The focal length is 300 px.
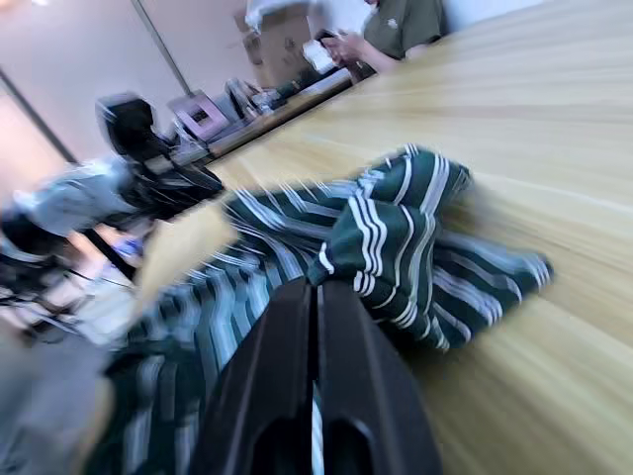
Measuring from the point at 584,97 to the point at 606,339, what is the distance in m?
0.28

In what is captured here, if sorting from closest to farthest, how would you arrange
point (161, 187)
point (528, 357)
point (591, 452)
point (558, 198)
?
point (591, 452) → point (528, 357) → point (558, 198) → point (161, 187)

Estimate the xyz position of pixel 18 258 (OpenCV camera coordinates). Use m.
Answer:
(-0.335, 0.003, 0.333)

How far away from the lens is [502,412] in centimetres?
12.4

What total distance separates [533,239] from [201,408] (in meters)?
0.22

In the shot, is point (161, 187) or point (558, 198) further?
point (161, 187)

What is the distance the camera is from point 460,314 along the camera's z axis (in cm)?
14.9

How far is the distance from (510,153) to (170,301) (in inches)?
12.87

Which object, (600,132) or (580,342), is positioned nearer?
(580,342)

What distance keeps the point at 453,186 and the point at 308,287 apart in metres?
0.14

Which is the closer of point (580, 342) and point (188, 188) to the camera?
point (580, 342)

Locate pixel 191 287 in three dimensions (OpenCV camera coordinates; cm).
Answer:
(-11.3, 2.9, 27.0)

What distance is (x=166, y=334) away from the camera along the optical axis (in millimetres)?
234

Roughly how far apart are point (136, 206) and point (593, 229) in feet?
1.22

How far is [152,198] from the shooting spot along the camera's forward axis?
0.29m

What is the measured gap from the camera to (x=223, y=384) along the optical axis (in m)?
0.06

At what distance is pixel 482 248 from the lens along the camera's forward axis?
17.6cm

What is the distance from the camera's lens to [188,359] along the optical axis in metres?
0.21

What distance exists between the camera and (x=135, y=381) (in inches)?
8.02

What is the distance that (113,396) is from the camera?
19.8 centimetres

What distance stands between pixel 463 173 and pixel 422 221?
7.7 centimetres

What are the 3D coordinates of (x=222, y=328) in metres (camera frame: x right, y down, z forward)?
(-0.068, 0.052, 0.215)

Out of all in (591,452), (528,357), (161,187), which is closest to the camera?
(591,452)
